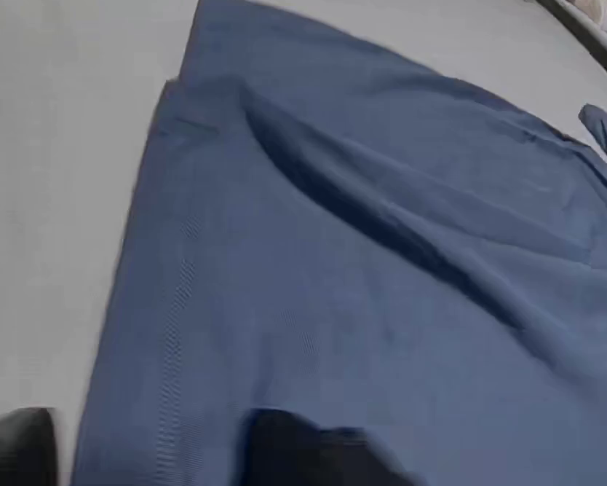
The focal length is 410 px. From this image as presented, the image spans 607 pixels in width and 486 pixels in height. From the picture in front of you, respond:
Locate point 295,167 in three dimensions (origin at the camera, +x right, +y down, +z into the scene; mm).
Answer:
(-3, -34, 189)

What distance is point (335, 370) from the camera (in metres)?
0.14

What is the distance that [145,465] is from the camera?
100mm

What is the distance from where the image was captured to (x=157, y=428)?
4.24 inches

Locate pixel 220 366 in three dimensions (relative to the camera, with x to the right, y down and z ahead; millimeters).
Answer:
(-25, 39, 126)

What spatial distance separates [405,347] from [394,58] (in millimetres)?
230

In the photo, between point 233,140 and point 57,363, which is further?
point 233,140

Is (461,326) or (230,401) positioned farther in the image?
(461,326)

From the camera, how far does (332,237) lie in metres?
0.17

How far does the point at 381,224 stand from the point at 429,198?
42 millimetres

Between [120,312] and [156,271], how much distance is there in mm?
20

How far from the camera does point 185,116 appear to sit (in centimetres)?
18.4

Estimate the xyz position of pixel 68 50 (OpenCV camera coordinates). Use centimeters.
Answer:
(-12.3, -11.0, 18.7)

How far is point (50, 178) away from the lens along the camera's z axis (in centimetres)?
13.9

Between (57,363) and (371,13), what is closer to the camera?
(57,363)

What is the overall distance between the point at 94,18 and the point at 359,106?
0.17 m

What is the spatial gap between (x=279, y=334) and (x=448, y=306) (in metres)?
0.08

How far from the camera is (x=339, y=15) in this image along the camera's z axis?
0.32 meters

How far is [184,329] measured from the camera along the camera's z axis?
12.8 cm

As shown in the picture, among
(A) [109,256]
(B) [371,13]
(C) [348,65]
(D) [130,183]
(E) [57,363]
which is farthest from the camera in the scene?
(B) [371,13]

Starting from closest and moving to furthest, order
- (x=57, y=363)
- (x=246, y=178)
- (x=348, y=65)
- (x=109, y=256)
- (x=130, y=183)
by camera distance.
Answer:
(x=57, y=363), (x=109, y=256), (x=130, y=183), (x=246, y=178), (x=348, y=65)

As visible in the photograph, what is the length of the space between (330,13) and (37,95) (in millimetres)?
251

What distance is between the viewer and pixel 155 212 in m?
0.15
